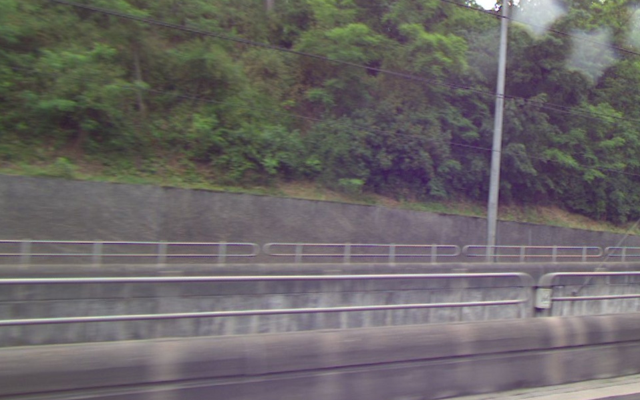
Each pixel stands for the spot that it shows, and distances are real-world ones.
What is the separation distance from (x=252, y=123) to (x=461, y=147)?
10221 mm

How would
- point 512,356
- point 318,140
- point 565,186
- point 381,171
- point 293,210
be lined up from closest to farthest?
point 512,356
point 293,210
point 318,140
point 381,171
point 565,186

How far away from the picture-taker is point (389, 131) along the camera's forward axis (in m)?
26.3

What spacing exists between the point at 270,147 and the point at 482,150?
10056 millimetres

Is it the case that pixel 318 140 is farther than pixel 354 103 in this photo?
No

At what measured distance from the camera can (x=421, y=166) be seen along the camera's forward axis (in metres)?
26.5

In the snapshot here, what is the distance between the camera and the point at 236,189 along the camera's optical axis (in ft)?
73.8

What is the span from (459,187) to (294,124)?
304 inches

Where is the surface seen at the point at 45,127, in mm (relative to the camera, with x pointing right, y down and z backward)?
(-8588, -2172, -23131)

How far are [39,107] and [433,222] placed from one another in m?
13.7

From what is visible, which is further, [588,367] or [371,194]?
[371,194]

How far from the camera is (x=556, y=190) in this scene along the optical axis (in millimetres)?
30653

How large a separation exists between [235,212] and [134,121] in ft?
16.1

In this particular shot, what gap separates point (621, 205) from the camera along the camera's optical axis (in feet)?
103

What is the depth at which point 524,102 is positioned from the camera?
2874 cm

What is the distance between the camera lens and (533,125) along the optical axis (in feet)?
102

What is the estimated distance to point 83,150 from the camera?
23229 millimetres

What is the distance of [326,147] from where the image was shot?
25586mm

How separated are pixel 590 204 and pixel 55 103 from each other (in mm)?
23321

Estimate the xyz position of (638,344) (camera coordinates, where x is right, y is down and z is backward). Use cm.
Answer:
(323, 141, -620)

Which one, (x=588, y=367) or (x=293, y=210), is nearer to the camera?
(x=588, y=367)

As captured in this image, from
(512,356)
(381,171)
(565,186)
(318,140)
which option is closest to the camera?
(512,356)

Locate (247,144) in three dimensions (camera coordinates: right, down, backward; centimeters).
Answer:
(-245, -187, -2425)
